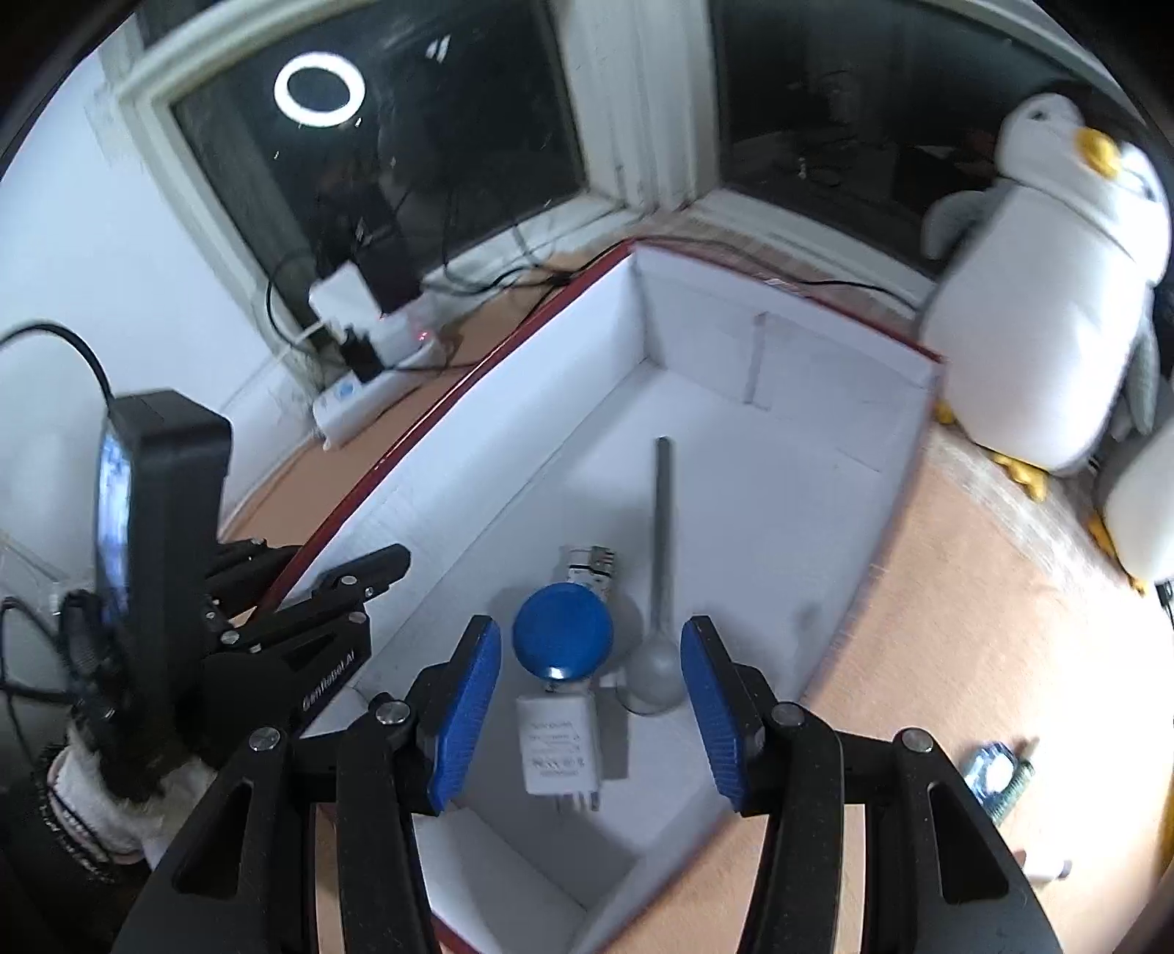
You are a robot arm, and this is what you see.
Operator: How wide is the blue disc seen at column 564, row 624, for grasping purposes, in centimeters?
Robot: 4.8
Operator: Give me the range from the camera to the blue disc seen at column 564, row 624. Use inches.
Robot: 8.2
